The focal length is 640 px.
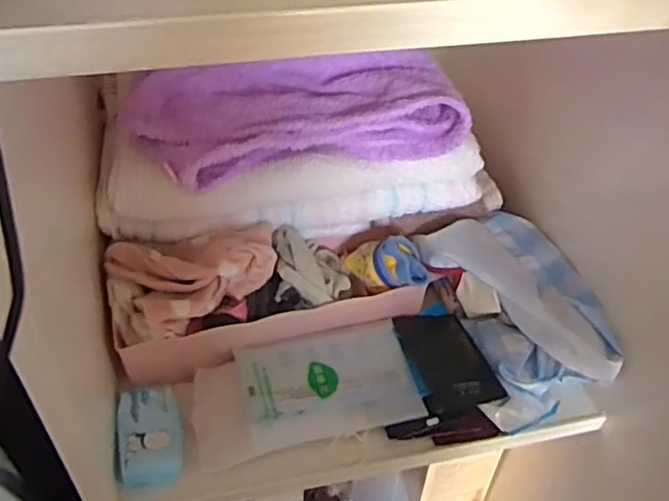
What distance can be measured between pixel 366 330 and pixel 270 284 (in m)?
0.094

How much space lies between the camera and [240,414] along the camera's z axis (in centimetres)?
49.5

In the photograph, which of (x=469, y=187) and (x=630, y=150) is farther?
(x=469, y=187)

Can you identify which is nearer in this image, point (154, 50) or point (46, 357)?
point (154, 50)

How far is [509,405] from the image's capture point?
1.722 ft

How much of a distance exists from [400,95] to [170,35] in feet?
1.092

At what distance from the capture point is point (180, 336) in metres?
0.514

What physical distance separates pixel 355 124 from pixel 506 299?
0.642ft

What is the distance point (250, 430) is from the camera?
486 millimetres

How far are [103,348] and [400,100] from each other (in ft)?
1.050

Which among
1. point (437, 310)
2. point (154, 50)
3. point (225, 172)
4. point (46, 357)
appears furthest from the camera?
point (437, 310)

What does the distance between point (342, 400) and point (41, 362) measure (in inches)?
9.21

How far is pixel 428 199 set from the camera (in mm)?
590

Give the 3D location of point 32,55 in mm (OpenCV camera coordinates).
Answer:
(-112, -73, 238)

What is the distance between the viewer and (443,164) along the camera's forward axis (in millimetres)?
570

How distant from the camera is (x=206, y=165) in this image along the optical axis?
51.4cm

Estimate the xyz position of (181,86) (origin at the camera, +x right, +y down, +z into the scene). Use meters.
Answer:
(-0.140, -0.150, 0.584)

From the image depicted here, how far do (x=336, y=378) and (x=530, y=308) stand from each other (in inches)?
6.66

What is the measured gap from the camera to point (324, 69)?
62.3 centimetres

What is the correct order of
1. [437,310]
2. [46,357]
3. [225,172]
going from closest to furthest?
1. [46,357]
2. [225,172]
3. [437,310]

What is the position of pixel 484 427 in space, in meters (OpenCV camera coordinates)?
(0.121, 0.144, 0.517)

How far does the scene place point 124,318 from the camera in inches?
20.46

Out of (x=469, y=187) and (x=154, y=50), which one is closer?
(x=154, y=50)
